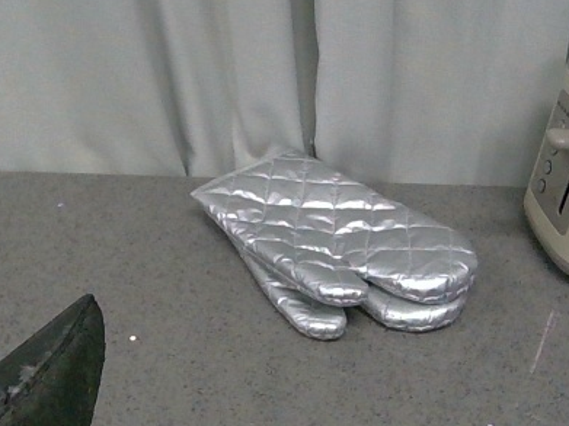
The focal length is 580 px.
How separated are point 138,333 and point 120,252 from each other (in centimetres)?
11.6

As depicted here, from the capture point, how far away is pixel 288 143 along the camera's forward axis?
26.37 inches

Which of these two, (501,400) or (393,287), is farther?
(393,287)

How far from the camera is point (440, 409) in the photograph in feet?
1.401

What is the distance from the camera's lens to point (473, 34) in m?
0.597

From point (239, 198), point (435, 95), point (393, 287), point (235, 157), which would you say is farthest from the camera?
point (235, 157)

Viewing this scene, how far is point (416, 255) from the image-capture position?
1.667ft

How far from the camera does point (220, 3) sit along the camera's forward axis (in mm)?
582

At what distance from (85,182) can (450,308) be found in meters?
0.435

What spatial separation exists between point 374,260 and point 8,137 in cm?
45.3

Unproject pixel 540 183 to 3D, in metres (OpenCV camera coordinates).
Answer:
(0.256, -0.029, 0.579)

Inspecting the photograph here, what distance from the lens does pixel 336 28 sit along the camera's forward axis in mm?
567

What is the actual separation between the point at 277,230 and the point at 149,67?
0.229m

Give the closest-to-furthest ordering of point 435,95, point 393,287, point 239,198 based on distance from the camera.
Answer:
point 393,287, point 239,198, point 435,95

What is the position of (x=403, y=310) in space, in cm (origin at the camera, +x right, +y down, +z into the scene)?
(10.0, 8.1, 48.9)

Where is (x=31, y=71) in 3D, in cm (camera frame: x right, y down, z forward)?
(-27.6, -15.4, 62.8)

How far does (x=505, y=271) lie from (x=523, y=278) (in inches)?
0.68

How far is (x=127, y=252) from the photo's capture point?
1.875ft

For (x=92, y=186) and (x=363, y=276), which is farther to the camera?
(x=92, y=186)

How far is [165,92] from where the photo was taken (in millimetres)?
640

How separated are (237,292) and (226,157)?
219 mm

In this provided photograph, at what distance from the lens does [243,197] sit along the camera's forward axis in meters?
0.594

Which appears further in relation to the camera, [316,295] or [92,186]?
[92,186]
